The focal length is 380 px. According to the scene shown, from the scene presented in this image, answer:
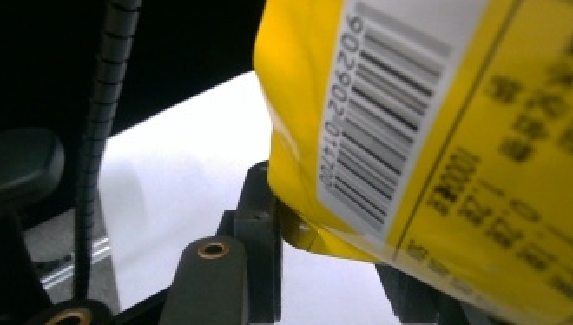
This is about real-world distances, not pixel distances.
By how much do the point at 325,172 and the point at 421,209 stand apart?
0.019 metres

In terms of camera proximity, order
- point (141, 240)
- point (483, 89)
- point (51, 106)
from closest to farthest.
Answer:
point (483, 89) → point (141, 240) → point (51, 106)

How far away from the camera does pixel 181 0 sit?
73.3cm

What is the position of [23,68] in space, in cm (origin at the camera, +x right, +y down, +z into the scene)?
(-47.2, -16.8, 68.9)

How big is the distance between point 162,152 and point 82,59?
0.494m

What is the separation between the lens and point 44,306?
0.338 m

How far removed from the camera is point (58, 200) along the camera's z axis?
3.894 feet

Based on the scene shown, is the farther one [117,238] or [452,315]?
[117,238]

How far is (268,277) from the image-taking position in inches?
3.31

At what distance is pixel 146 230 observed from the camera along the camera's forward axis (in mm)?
292

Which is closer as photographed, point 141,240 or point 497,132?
point 497,132

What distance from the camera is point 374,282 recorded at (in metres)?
0.217

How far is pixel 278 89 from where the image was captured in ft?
0.224

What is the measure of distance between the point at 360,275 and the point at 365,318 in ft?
0.087

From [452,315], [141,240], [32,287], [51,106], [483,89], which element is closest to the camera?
[483,89]

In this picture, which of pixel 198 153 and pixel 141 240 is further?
pixel 198 153

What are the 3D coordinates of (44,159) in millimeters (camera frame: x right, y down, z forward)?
(-169, -2, 266)

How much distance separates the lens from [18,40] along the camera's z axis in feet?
2.178

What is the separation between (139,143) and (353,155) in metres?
0.354

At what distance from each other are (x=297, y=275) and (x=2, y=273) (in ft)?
0.792

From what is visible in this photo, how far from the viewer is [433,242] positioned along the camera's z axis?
0.186 feet

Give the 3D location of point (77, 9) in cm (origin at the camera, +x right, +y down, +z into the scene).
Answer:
(-37.0, -27.0, 68.0)

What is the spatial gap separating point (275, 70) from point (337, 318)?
0.176 m
